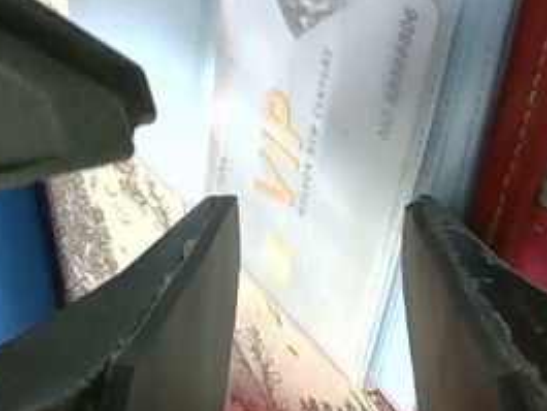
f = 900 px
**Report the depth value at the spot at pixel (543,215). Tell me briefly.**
Roughly 13.7 cm from the viewpoint.

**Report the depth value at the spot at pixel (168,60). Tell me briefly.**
Roughly 20.8 cm from the viewpoint.

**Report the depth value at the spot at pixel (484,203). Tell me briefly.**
Roughly 14.0 cm from the viewpoint.

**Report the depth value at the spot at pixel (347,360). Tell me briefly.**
Roughly 18.2 cm from the viewpoint.

